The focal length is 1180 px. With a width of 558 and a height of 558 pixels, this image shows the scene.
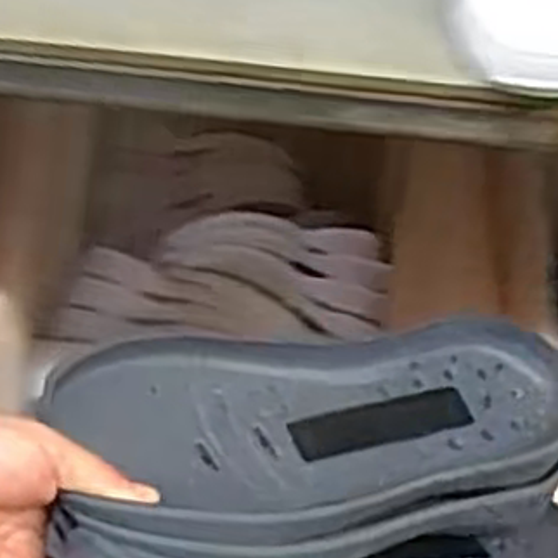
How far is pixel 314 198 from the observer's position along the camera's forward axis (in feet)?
4.798

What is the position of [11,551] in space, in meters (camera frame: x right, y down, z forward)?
(-0.107, 0.109, 0.461)

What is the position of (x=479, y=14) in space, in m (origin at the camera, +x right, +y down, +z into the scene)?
(0.114, -0.151, 0.697)

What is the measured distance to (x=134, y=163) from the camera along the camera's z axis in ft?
4.900

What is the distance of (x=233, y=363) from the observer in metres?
0.552

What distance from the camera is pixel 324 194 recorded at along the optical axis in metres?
1.458

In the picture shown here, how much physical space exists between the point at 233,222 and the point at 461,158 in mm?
294

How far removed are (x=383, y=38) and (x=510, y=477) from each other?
25.9 centimetres

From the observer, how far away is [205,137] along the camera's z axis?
1474 mm

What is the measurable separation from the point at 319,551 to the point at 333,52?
291 millimetres

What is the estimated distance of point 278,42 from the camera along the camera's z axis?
26.19 inches

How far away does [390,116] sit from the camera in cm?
68.4

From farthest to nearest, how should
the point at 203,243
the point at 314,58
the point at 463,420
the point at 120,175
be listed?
the point at 120,175 → the point at 203,243 → the point at 314,58 → the point at 463,420

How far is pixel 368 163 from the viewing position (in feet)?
4.680

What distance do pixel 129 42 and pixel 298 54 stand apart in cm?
9.4

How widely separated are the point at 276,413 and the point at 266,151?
0.933m

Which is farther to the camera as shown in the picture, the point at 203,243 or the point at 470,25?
the point at 203,243

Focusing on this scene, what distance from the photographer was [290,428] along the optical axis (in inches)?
21.78

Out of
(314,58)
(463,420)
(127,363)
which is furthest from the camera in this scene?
(314,58)

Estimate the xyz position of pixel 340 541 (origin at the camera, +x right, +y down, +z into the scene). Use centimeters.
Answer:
(2.7, 11.5, 51.5)

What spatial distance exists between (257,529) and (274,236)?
0.838 meters

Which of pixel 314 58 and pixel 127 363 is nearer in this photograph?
pixel 127 363
